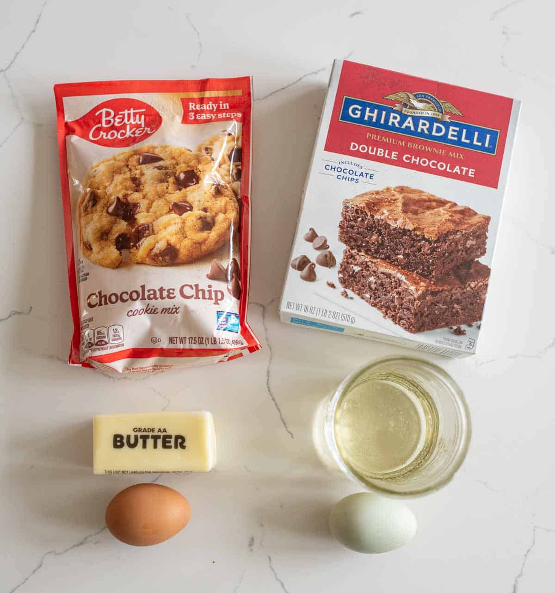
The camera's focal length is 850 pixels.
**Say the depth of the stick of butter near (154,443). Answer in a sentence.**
From the viewpoint of this photo, the stick of butter near (154,443) is 0.560 meters away.

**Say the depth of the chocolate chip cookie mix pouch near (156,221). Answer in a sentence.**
From the viewpoint of this photo, the chocolate chip cookie mix pouch near (156,221) is 0.570 meters away.

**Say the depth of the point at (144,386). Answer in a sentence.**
From the viewpoint of this photo, the point at (144,386) is 0.592 meters away.

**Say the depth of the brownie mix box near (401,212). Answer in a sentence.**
From the viewpoint of this photo, the brownie mix box near (401,212) is 0.566 meters away.

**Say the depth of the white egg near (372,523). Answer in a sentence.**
From the viewpoint of this photo, the white egg near (372,523) is 0.542 meters away.

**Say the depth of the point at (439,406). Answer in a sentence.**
From the viewpoint of this photo, the point at (439,406) is 0.563 meters away.

